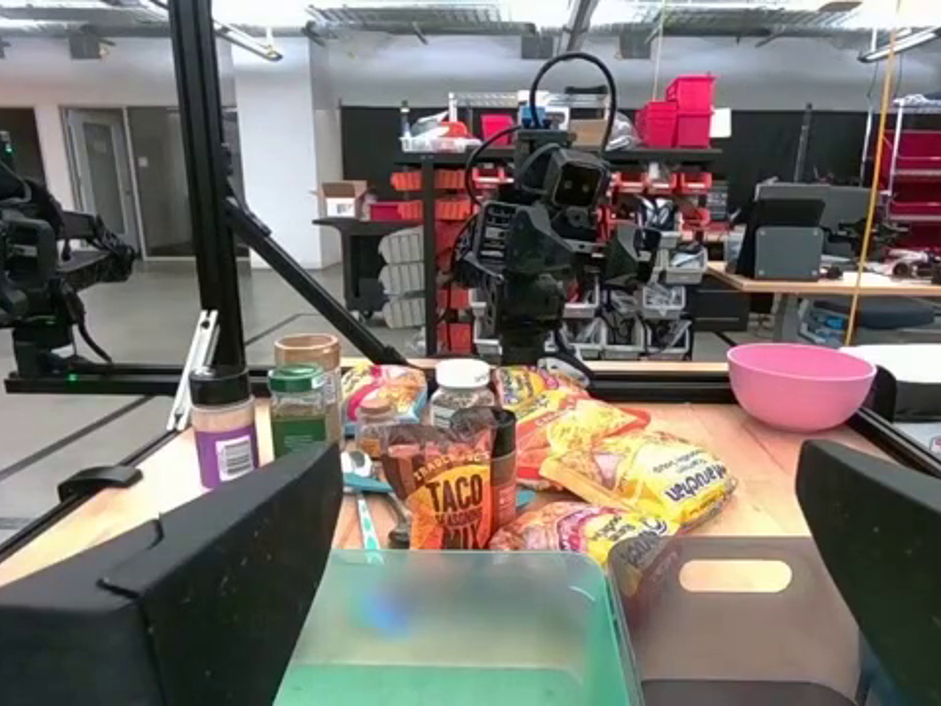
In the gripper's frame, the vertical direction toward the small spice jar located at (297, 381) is down.
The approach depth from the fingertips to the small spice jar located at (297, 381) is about 367 millimeters.
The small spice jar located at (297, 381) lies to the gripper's left.
